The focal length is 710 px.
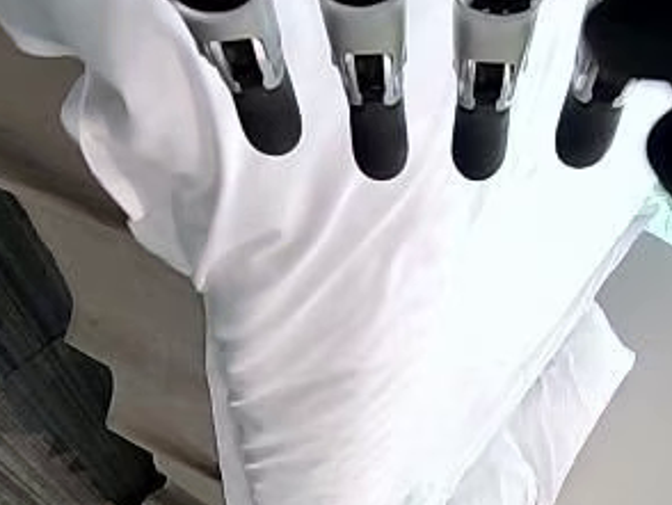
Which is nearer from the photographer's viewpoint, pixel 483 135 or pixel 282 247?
pixel 483 135

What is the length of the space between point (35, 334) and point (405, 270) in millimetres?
826

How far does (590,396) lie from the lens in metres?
1.742

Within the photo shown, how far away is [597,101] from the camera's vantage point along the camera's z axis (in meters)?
0.158

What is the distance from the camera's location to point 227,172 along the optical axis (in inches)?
12.57

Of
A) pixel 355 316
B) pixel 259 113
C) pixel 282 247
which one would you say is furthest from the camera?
pixel 355 316

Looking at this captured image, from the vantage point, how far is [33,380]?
1.168 meters

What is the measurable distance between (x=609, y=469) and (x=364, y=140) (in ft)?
5.888

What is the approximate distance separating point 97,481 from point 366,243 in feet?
3.996

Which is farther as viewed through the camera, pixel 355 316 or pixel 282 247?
pixel 355 316

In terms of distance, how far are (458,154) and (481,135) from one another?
0.038 ft

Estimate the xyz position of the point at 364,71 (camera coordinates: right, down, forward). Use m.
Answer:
(0.007, -0.039, 0.162)

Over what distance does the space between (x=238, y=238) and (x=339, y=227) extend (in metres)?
0.053

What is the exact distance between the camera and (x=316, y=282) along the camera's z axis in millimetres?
409

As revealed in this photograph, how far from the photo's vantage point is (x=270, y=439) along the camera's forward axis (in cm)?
60.1

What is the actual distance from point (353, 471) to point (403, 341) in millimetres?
244

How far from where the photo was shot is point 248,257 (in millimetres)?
376

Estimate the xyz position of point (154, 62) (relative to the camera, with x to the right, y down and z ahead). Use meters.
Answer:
(-0.064, -0.069, 0.292)

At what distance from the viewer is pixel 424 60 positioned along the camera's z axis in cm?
35.4

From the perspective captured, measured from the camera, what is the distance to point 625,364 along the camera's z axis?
186.7 cm

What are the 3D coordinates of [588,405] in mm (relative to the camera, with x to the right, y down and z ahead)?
(644, 393, 1731)

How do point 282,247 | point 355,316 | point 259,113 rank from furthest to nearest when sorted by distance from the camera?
point 355,316 → point 282,247 → point 259,113
